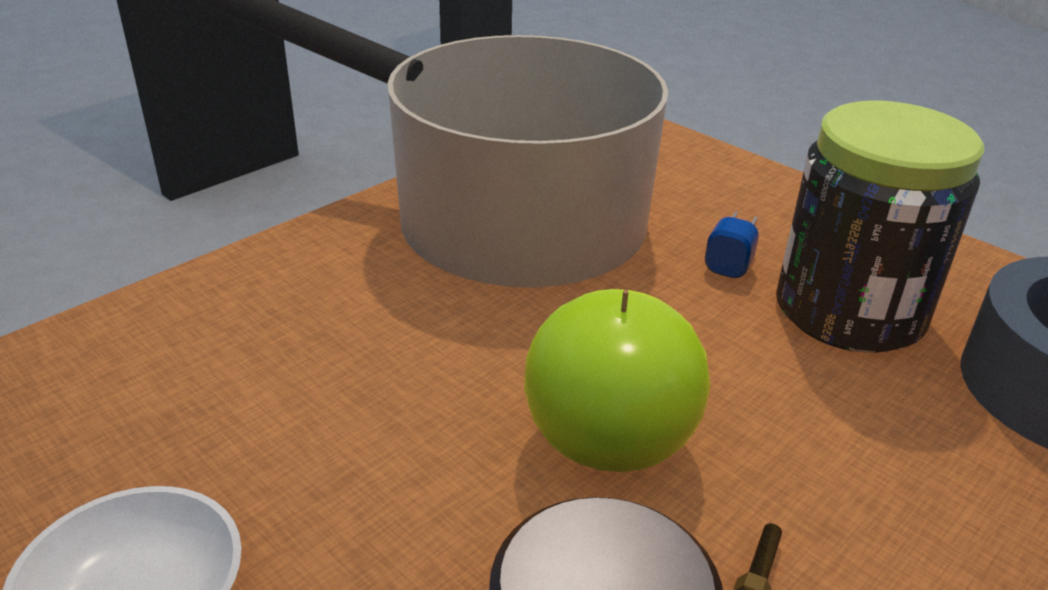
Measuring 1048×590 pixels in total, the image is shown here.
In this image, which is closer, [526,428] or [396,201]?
[526,428]

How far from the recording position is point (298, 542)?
0.38 meters

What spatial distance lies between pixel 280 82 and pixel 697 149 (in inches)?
81.97

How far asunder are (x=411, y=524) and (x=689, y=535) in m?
0.12

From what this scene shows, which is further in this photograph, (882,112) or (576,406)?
(882,112)

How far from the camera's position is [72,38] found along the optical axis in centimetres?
346.5

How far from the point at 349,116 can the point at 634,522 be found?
275.2 cm

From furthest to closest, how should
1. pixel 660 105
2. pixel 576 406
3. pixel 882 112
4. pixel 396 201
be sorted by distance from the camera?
pixel 396 201 → pixel 660 105 → pixel 882 112 → pixel 576 406

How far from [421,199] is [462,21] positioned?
80.03 inches

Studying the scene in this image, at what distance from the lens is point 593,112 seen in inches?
24.72

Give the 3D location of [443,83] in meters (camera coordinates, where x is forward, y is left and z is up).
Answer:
(0.609, 0.055, 0.144)

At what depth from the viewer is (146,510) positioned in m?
0.37

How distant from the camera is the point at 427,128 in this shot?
0.50 m

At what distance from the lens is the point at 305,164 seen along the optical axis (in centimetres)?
265.5

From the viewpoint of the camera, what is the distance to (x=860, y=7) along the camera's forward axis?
4.05 meters

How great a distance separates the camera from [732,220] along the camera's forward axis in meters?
0.54

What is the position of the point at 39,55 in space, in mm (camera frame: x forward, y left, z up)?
(3315, 1792, 887)
